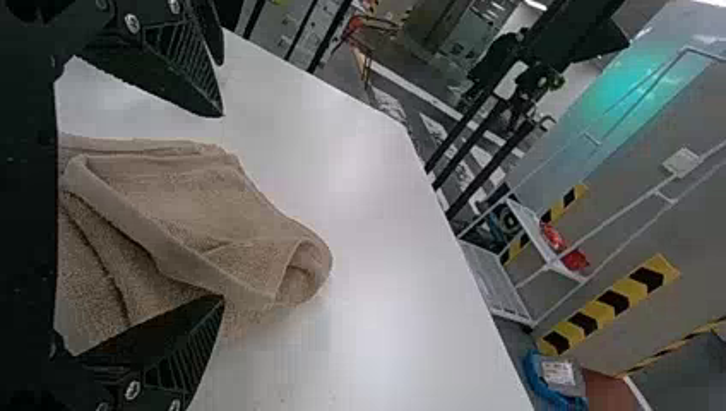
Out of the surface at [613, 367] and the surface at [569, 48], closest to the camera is the surface at [569, 48].
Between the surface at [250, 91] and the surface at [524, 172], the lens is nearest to the surface at [250, 91].
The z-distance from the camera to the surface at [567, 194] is 2.33 m.
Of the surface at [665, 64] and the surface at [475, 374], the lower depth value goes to the surface at [475, 374].
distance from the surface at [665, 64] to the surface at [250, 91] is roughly 2.34 m
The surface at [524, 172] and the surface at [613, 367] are 1.36 m apart.
